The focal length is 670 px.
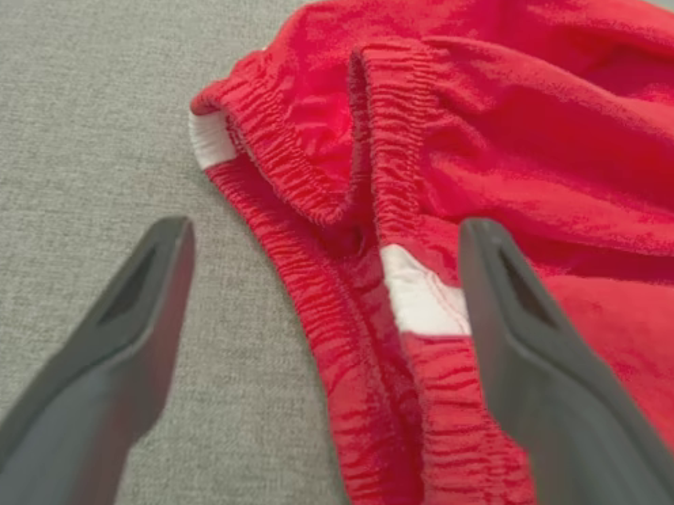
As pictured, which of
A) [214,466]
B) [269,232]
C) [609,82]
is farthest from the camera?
[609,82]

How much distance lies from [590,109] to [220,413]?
131mm

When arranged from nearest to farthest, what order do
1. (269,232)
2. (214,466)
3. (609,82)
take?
(214,466), (269,232), (609,82)

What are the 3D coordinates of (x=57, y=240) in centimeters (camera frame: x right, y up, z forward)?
(-8.0, 0.3, 19.2)

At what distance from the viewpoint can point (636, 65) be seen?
245 mm

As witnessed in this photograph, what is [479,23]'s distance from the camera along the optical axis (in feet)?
0.789

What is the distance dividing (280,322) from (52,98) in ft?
0.413

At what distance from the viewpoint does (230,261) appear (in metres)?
0.197

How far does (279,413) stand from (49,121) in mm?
134

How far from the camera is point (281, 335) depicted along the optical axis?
183 mm

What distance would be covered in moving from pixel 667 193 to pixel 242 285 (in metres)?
0.131

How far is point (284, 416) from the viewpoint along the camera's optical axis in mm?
169

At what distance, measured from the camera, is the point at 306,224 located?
200 millimetres

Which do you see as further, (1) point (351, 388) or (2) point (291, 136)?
(2) point (291, 136)

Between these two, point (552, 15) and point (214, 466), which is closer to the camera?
point (214, 466)

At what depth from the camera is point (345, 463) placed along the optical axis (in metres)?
0.156

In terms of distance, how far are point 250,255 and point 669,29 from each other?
0.170 m

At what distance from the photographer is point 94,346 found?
8.2 cm

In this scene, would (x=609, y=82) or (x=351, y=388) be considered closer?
(x=351, y=388)

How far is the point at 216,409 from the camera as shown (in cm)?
16.7

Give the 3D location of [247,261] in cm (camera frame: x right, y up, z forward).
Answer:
(-2.6, -0.3, 19.8)

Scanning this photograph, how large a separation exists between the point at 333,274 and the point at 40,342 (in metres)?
0.079

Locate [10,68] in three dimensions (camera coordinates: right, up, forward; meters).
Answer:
(-0.124, 0.070, 0.247)
